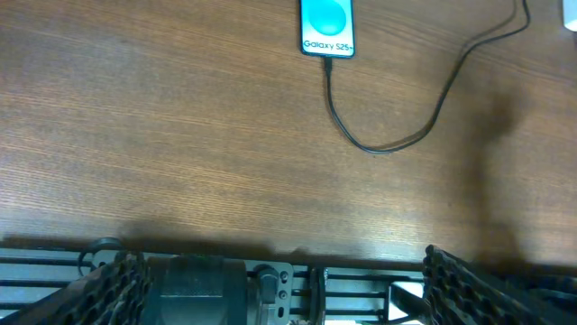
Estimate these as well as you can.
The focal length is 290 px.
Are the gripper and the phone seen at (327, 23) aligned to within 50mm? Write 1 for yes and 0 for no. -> 0
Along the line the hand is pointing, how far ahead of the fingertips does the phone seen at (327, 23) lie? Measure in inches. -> 14.4in
